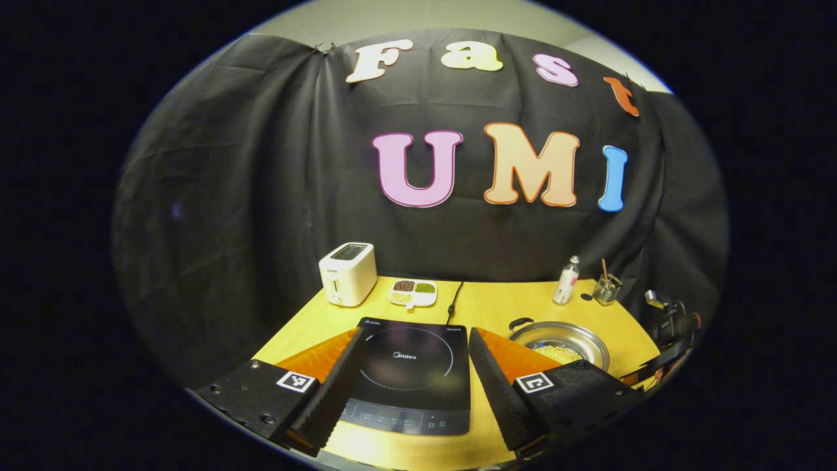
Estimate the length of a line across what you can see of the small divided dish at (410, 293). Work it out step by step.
Real span ≈ 15.5 cm
Opposite edges: (390, 292), (436, 296)
Apparent span = √((436 - 390)² + (296 - 292)²) = 46 px
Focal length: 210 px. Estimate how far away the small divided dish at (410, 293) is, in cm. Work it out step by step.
Depth = focal length × real span / apparent span = 210 × 15.5 / 46 = 70.8 cm
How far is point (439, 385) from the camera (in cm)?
29.2
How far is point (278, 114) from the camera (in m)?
0.530
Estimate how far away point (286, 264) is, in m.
0.731
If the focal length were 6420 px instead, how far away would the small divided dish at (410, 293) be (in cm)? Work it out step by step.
Depth = focal length × real span / apparent span = 6420 × 15.5 / 46 = 2163.3 cm
